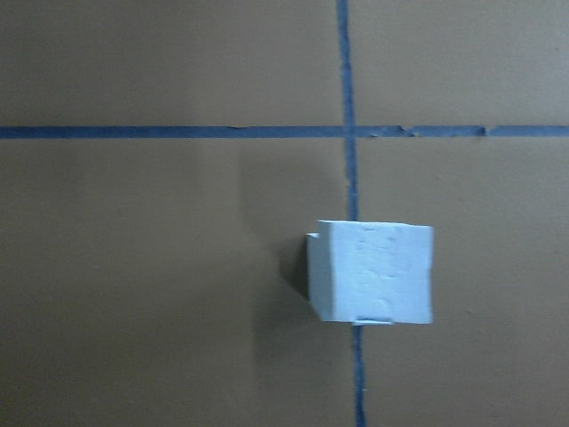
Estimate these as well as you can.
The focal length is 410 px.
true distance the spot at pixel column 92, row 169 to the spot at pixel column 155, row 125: 62 millimeters.
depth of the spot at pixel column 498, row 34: 373 millimeters.
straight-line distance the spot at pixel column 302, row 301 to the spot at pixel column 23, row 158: 260 millimeters.
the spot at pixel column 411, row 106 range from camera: 367 millimeters.
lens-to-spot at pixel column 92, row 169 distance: 342 millimeters.
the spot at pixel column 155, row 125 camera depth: 345 millimeters.
